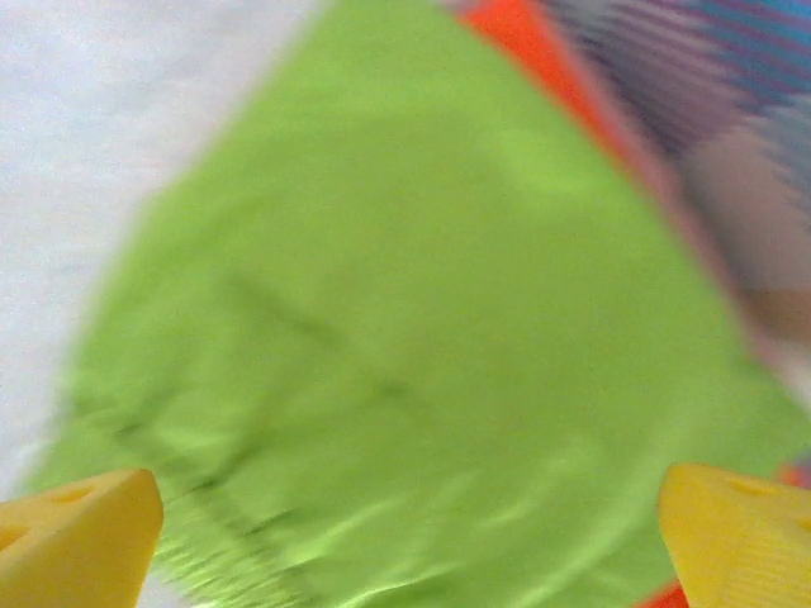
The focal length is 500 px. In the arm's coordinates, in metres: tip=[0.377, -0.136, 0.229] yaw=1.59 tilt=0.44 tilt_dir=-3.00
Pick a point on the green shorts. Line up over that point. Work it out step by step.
Green shorts: at (420, 342)
Going straight down, the gripper lands at: (422, 377)
Offset right in the image: about -0.001 m
Offset up in the image: about 0.015 m
Image right, in the arm's axes = (cos(yaw), sin(yaw)) = (cos(1.59), sin(1.59)) = (-0.019, 1.000)
Image up, in the arm's axes = (-sin(yaw), cos(yaw)) = (-1.000, -0.019)
Move = offset right * image right + offset up * image up = -0.001 * (-0.019, 1.000) + 0.015 * (-1.000, -0.019) = (-0.015, -0.001) m
Target = tip + move = (0.377, -0.136) + (-0.015, -0.001) = (0.362, -0.137) m
Distance to move = sqrt((-0.015)^2 + (-0.001)^2) = 0.015 m
Lined up to begin with (within 0.02 m)? 0.015 < 0.02, so yes
